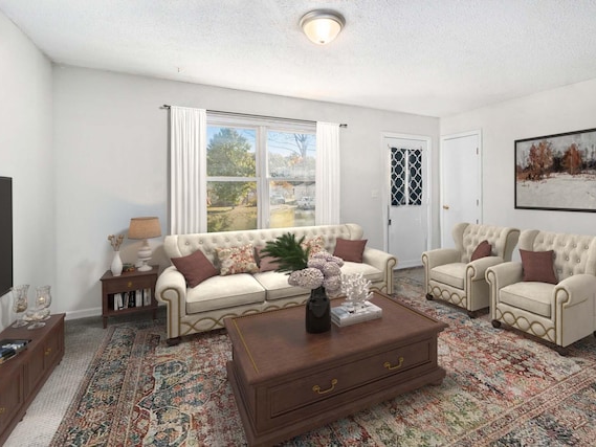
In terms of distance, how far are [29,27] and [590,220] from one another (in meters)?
6.33

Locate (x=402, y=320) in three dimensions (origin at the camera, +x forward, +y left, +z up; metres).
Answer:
(2.26, -0.77, -0.72)

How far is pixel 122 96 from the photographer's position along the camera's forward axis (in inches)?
143

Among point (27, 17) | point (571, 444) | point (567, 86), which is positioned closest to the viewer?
point (571, 444)

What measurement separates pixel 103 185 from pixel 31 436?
2.54 m

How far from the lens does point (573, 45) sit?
115 inches

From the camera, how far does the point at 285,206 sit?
4.61 meters

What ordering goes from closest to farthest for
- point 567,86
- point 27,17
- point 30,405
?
point 30,405, point 27,17, point 567,86

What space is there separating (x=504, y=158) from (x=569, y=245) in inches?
83.6

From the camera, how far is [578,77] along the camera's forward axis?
3729 millimetres

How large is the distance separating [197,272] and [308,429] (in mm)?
2009

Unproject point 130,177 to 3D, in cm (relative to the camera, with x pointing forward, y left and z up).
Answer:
(370, 198, 55)

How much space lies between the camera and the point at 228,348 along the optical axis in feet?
9.28

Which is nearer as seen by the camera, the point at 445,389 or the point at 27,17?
the point at 445,389

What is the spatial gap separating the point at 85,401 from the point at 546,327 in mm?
3629

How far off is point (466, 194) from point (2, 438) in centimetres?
604

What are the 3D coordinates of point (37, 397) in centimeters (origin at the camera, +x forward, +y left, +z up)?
(215, 179, -119)

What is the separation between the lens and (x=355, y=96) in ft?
14.8

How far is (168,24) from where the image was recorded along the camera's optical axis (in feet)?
8.61

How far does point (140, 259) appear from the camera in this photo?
3.53 m

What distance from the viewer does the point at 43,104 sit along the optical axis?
315cm

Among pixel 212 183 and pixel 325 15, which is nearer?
pixel 325 15

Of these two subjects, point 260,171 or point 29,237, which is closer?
point 29,237
